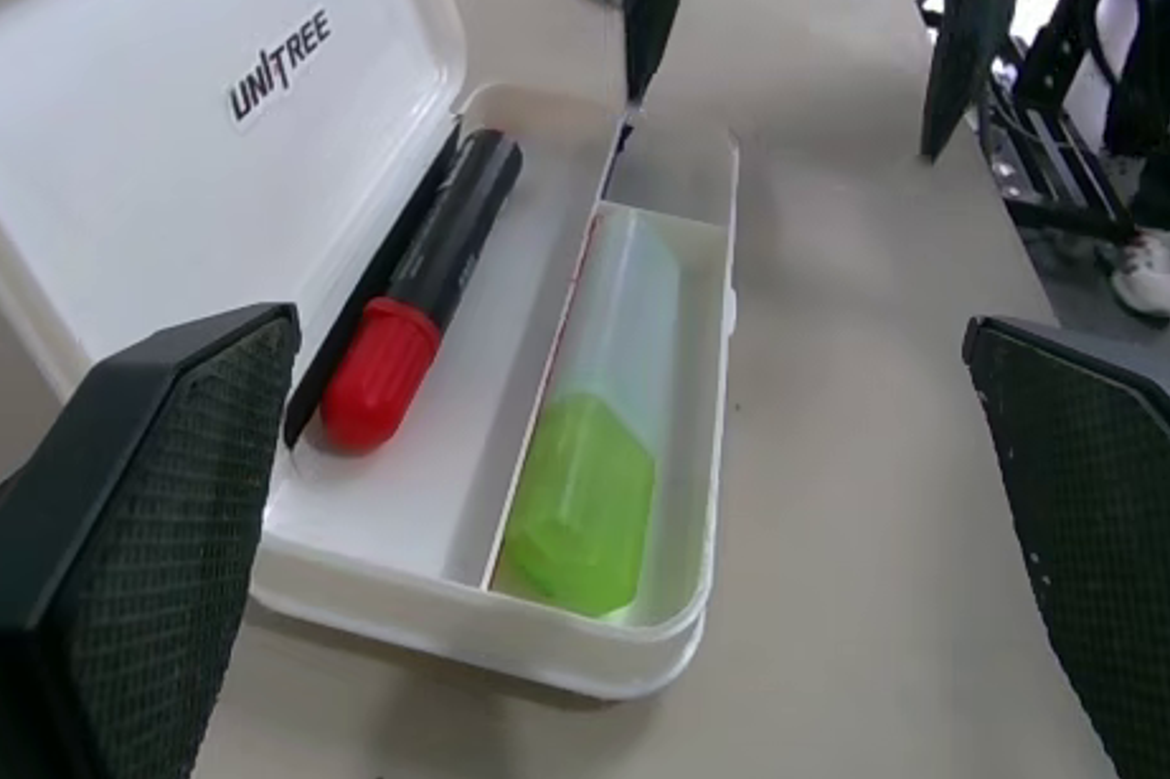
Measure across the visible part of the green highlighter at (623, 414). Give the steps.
Physical size ≈ 2.6 cm
Edge pixels: (547, 398), (666, 424)
Size in pixels = sqrt((666 - 547)^2 + (424 - 398)^2) = 122 px
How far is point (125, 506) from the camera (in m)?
0.064
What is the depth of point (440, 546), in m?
0.176
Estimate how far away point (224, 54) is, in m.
0.196
